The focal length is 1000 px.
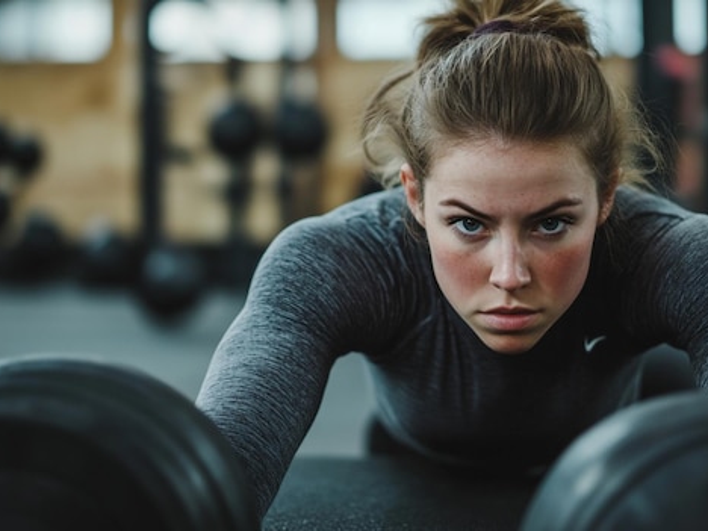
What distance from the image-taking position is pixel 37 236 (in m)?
5.04

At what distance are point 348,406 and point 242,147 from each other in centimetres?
184

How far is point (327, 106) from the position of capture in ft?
19.2

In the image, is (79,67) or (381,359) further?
(79,67)

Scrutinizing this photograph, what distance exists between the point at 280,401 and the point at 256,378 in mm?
27

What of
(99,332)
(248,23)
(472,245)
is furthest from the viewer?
(248,23)

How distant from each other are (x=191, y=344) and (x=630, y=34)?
2569mm

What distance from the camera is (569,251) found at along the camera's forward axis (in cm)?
77

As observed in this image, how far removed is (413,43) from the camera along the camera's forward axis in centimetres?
103

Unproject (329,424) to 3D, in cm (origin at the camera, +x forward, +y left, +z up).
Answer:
(213, 5, -34)

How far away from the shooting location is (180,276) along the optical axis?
339cm

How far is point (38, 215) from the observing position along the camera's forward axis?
17.1 ft

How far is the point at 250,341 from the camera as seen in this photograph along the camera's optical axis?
32.6 inches

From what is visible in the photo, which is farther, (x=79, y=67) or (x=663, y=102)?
(x=79, y=67)

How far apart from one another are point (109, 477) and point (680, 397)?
0.33 metres

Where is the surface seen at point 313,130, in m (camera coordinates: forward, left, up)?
(4.06, 0.16, 0.55)

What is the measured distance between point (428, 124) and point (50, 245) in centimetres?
452

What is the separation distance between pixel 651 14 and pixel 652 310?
227 centimetres

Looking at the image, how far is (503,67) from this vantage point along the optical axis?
0.80 meters

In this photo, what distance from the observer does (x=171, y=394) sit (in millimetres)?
635

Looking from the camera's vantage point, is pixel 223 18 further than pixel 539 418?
Yes

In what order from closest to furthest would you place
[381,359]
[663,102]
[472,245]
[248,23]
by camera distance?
[472,245]
[381,359]
[663,102]
[248,23]

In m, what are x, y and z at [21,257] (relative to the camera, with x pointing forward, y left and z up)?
(5.10, 1.67, 0.04)
